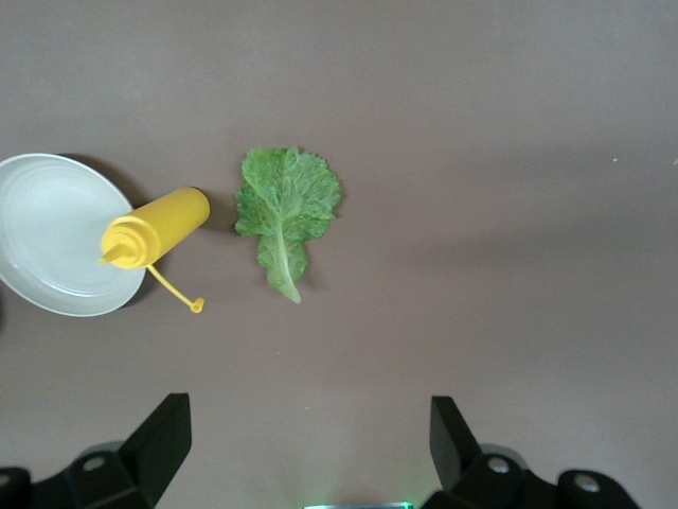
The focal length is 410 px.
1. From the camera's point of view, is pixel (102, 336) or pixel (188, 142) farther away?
pixel (102, 336)
